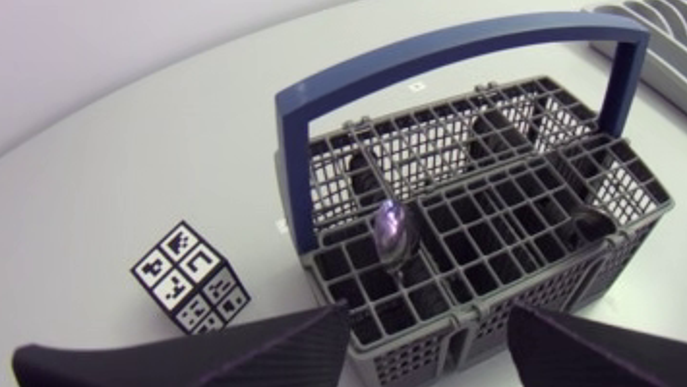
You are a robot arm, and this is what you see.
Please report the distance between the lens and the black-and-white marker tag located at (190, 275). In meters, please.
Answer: 0.297 meters
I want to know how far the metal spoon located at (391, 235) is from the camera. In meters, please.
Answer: 0.205 meters
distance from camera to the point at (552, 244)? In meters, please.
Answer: 0.218 meters
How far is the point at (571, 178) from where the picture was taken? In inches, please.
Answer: 9.6 inches
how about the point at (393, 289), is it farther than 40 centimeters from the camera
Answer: no
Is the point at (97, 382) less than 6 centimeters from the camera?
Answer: yes
